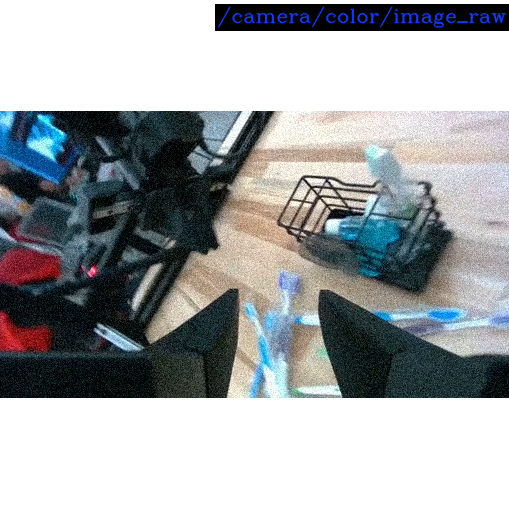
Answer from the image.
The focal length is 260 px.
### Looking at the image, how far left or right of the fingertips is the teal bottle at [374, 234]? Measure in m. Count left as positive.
-0.118

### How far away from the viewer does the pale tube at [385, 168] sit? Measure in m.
0.155

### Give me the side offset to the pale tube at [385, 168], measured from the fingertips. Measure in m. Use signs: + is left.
-0.069

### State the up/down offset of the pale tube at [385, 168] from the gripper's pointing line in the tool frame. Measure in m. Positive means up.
0.050

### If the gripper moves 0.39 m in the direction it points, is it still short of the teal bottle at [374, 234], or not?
no

